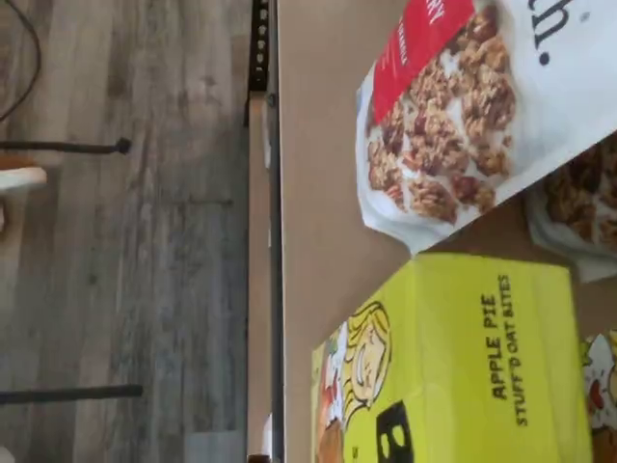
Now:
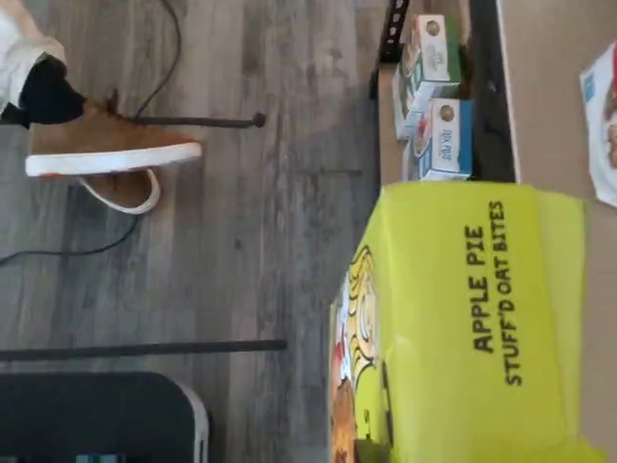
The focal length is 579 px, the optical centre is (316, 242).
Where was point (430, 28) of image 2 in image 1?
hidden
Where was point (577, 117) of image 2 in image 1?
[352, 136]
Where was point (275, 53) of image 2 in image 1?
[144, 77]
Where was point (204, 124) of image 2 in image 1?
[61, 149]
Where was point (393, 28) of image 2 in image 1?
[260, 55]
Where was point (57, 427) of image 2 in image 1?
out of view
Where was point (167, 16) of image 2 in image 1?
[27, 36]
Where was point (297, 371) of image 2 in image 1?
[153, 419]
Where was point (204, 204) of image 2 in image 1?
[56, 235]
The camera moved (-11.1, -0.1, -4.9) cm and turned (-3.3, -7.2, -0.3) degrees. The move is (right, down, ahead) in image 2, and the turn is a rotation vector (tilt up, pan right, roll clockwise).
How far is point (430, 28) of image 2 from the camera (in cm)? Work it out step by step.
Same point in image 1: hidden, so can't triangulate
Depth: about 95.1 cm
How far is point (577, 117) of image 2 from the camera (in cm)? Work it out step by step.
Same point in image 1: (352, 136)
Lens distortion: small
With the camera's turn undone = (352, 136) rotated by (3.3, 7.2, 0.3) degrees = (428, 99)
Disparity in x = 428 - 577 = -149 px
Pixels from centre = 428 - 316 = 112 px
Depth = (focal length * move right - pixels from centre * move ahead) / disparity = (579 * (-11.1) - 112 * (-4.9)) / (-149) = (-6426.9 - (-548.8)) / (-149) = -5878.1 / (-149) = 39.5 cm
